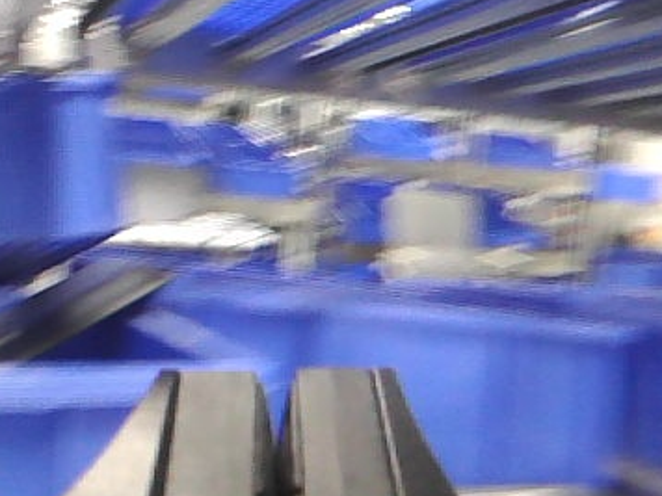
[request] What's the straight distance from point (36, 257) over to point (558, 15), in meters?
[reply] 0.720 meters
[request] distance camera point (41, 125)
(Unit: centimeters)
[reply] 98.6 centimeters
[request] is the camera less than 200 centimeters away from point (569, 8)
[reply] yes
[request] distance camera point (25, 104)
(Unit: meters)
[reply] 0.980 meters
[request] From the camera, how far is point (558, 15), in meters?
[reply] 1.193 meters
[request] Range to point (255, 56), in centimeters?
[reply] 137.5 centimeters
